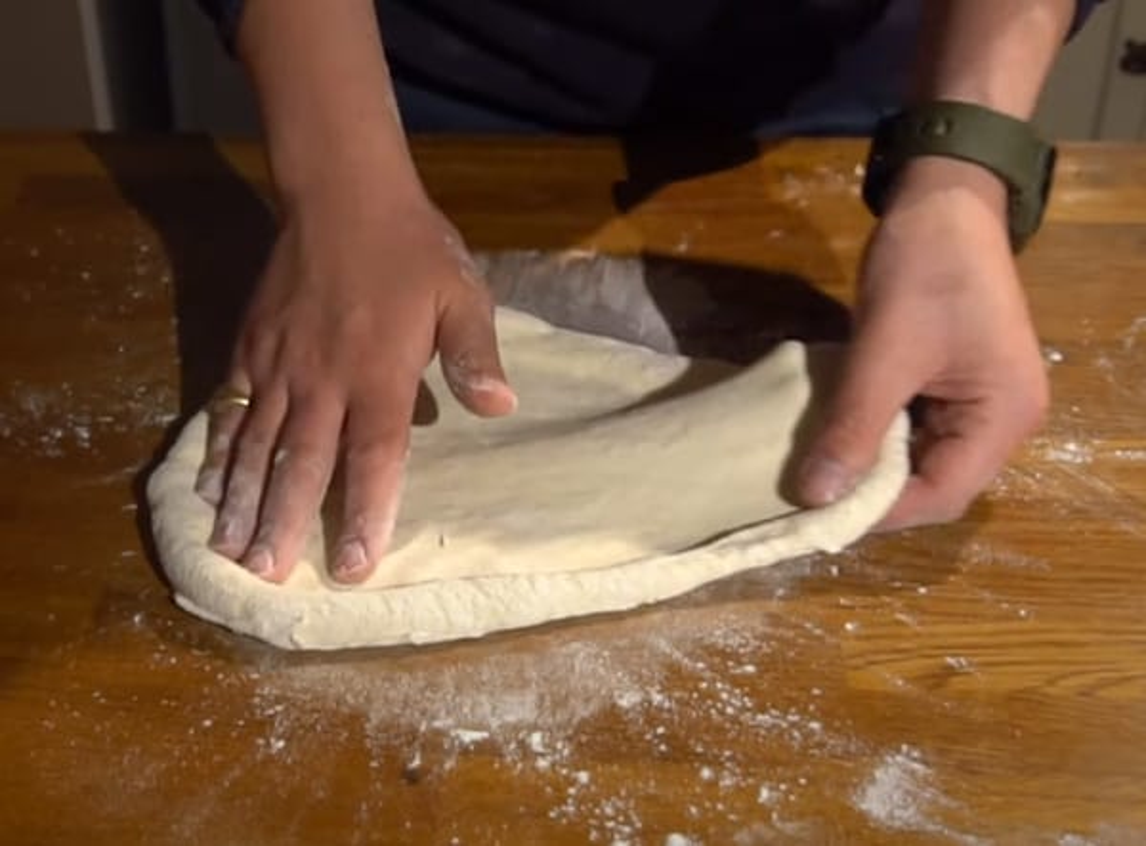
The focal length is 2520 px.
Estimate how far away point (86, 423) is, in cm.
104.9
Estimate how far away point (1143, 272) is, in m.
1.145
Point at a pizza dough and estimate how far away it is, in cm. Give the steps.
Pixel: (549, 499)
Edges: (176, 585), (904, 424)
Span in pixels = √((904 − 176)² + (585 − 424)²) = 746 px
True span ≈ 29.2 cm
Depth = focal length × true span ÷ span in pixels = 2520 × 29.2 ÷ 746 = 98.6 cm
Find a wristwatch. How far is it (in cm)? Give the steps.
Pixel: (967, 146)
Edges: (873, 136), (1053, 176)
Span in pixels = √((1053 − 873)² + (176 − 136)²) = 184 px
True span ≈ 7.6 cm
Depth = focal length × true span ÷ span in pixels = 2520 × 7.6 ÷ 184 = 104.1 cm
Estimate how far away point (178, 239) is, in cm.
115.5
